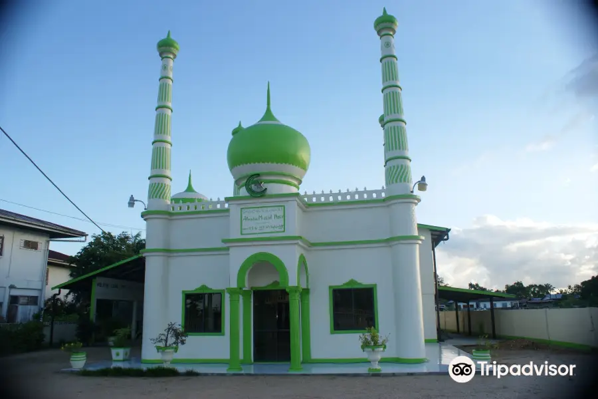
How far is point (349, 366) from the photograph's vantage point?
13.4 meters

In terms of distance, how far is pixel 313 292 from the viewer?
1480cm

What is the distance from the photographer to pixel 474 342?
797 inches

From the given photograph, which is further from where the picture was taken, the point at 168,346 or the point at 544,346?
the point at 544,346

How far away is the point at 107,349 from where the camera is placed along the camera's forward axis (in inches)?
805

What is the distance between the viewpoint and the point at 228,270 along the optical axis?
15.4 m

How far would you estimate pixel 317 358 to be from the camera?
14.3 m

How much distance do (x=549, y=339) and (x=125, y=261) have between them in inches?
659

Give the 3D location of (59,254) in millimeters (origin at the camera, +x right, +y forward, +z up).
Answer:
(-15783, 31875, -3612)

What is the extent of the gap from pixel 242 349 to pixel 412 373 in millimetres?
5190

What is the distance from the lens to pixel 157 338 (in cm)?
1489

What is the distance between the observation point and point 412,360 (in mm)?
13258

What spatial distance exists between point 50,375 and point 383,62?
1341 cm

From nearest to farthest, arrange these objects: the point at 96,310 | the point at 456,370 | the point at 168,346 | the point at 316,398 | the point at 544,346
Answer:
1. the point at 316,398
2. the point at 456,370
3. the point at 168,346
4. the point at 544,346
5. the point at 96,310

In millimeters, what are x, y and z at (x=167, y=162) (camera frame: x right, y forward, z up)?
(-4510, 16625, 1267)

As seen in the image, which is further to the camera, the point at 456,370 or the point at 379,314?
the point at 379,314

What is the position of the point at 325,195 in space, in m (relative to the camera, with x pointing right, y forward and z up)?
(0.86, 15.38, 0.12)

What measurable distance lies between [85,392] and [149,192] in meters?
7.45

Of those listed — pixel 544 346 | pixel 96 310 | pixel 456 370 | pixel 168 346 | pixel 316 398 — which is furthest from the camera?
pixel 96 310

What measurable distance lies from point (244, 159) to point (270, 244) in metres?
3.00

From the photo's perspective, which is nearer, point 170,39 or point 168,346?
point 168,346

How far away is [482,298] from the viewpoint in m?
25.1

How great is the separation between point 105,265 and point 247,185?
1565 centimetres
